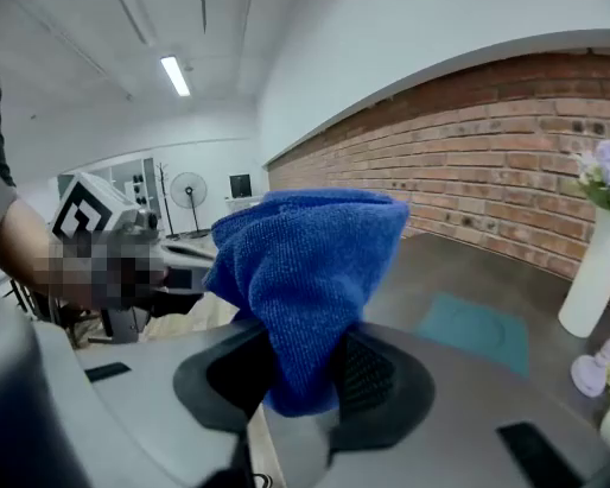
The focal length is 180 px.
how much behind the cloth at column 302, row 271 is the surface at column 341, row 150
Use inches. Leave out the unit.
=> 45.1
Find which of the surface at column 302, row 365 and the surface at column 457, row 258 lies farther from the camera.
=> surface at column 457, row 258
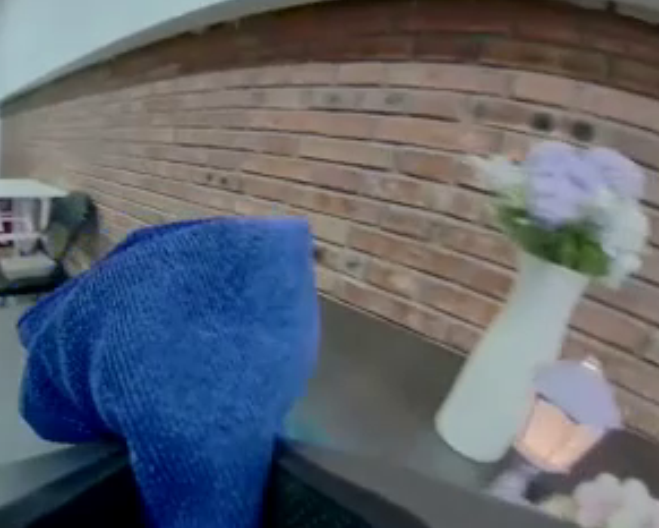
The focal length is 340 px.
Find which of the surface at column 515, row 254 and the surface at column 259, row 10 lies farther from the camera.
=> surface at column 259, row 10
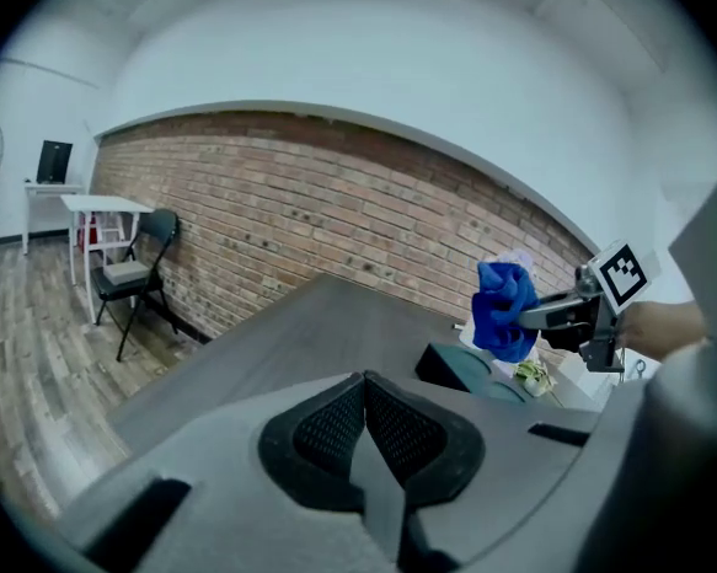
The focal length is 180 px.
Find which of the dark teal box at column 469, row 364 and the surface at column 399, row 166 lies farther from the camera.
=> surface at column 399, row 166
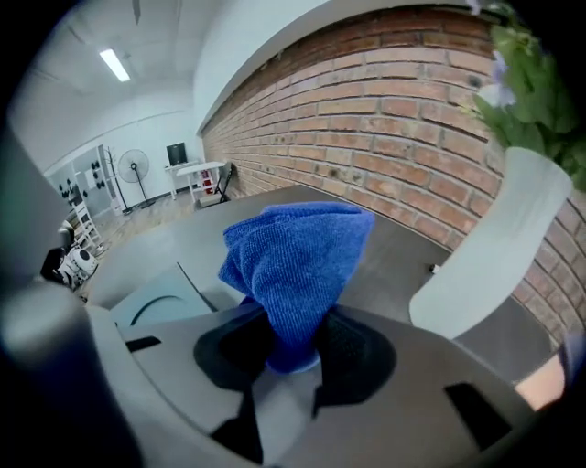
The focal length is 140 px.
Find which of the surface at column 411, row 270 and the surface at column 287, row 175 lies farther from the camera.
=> surface at column 287, row 175
